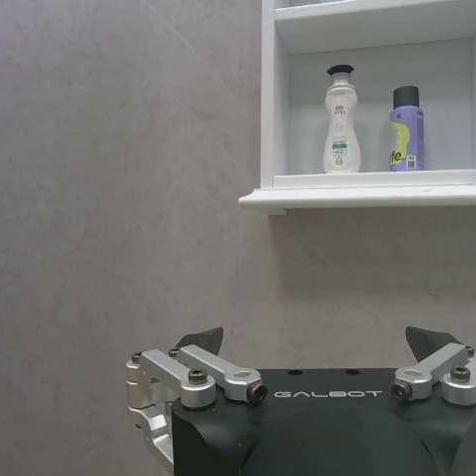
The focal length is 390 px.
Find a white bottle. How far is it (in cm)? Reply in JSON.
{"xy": [340, 149], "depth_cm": 50.5}
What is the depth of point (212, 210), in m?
0.626
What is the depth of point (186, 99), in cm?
63.8
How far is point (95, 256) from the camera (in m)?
0.671
